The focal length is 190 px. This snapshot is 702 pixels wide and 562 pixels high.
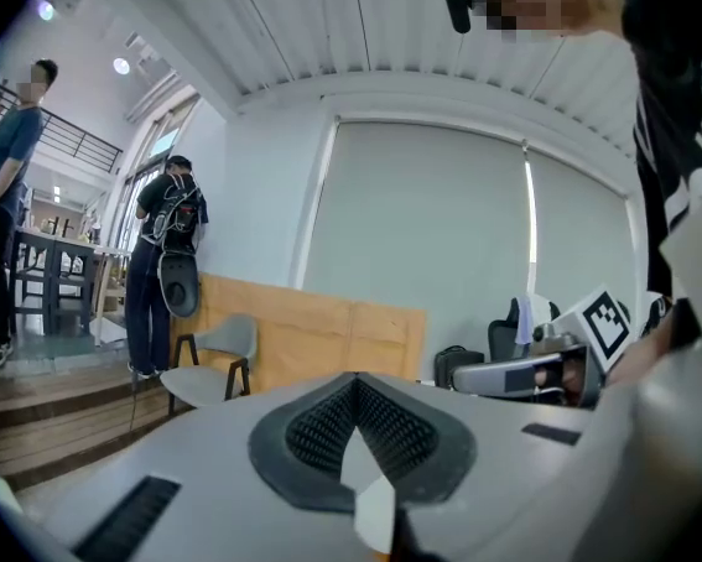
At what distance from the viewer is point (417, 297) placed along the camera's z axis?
3.896 feet

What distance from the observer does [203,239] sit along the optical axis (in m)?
1.293

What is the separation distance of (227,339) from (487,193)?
2.089 meters

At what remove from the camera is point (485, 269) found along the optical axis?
1124 millimetres

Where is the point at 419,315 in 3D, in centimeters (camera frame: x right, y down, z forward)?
(36.9, 18.6, 97.4)

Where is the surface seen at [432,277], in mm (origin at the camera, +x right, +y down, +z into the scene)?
(542, -20, 1181)

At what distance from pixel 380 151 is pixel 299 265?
109.3cm

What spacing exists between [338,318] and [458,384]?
0.898 m

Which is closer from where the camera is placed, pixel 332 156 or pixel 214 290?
pixel 214 290

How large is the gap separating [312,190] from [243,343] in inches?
44.33

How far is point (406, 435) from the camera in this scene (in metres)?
0.066

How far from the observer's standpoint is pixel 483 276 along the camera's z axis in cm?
112.5

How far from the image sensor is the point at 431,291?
117.6 cm

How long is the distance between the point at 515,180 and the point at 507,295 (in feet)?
3.116

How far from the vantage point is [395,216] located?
1.245m

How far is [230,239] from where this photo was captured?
124.3 centimetres

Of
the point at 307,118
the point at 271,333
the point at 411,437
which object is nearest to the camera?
the point at 411,437

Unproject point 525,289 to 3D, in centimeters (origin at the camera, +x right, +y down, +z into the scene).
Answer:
(126.4, 6.2, 106.3)

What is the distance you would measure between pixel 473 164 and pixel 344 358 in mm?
1696

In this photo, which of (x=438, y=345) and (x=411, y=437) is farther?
(x=438, y=345)

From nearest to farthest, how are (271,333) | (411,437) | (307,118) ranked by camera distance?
(411,437), (271,333), (307,118)

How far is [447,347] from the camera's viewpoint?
1136mm

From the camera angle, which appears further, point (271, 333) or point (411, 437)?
point (271, 333)
